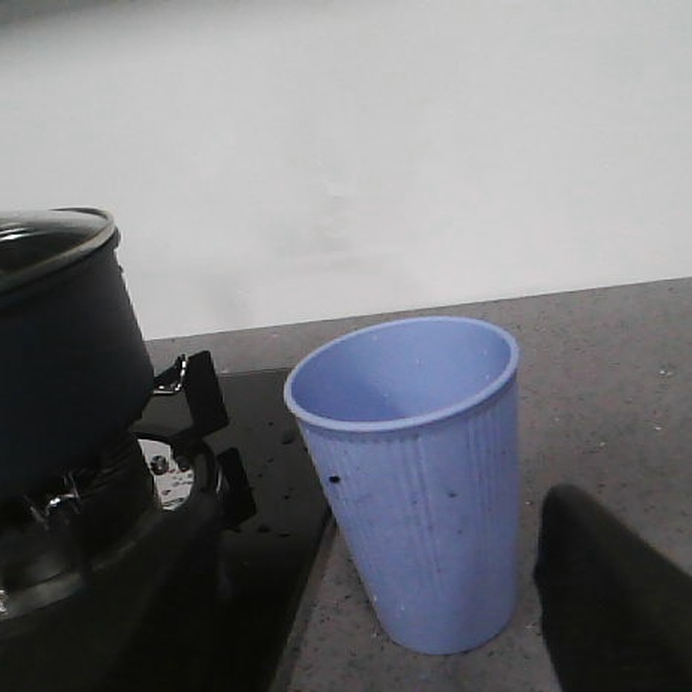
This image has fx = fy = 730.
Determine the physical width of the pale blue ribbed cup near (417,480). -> 6.8 cm
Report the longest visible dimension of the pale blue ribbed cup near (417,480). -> 12.3 cm
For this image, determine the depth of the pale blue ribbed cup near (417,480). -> 22.8 cm
